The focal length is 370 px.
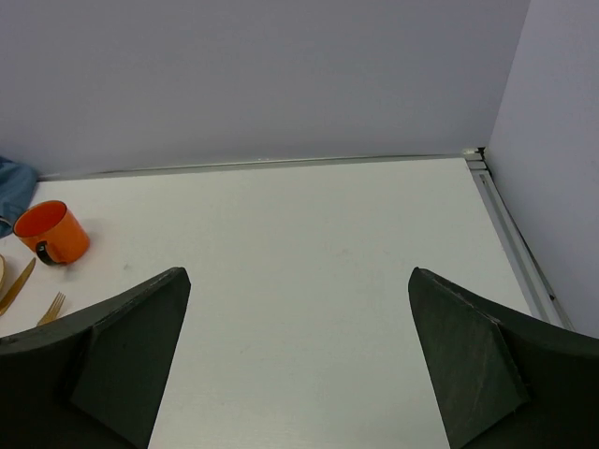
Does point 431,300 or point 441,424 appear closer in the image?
point 431,300

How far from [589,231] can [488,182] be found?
0.240m

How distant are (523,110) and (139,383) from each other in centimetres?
69.7

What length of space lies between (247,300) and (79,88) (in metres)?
0.548

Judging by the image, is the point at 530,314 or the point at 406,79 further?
the point at 406,79

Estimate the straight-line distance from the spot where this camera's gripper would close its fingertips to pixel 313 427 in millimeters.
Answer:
343

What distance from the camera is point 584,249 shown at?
47.5 cm

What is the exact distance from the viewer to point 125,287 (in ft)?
1.953

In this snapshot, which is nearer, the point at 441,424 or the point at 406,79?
the point at 441,424

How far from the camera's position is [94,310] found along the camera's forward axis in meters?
0.098

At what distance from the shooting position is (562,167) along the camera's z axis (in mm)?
512

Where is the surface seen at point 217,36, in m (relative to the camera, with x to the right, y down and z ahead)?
(-0.136, -0.322, 0.633)

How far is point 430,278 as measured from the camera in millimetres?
126

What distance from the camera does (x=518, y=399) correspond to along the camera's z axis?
7.4 cm

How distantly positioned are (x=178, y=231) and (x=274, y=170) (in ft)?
0.760

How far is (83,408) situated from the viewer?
0.260 feet

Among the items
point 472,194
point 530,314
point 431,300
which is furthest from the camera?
point 472,194

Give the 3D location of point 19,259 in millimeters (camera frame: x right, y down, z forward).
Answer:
(-513, 68, 675)

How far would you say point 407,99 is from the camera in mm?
698

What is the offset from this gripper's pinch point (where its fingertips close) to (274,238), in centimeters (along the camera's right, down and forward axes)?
(-3.7, 0.5, 48.3)

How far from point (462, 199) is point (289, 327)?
1.247 ft

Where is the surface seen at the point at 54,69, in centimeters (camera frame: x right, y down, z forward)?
(-45.8, -29.1, 69.1)

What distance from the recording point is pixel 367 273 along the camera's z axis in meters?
0.557

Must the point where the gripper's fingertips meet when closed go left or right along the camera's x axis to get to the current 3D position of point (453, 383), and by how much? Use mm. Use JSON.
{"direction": "right", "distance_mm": 45}

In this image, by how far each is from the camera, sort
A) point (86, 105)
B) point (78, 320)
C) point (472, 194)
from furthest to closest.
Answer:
1. point (86, 105)
2. point (472, 194)
3. point (78, 320)

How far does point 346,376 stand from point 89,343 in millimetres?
420

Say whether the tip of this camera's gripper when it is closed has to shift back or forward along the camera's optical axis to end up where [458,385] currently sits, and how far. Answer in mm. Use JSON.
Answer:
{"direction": "back", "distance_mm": 47}
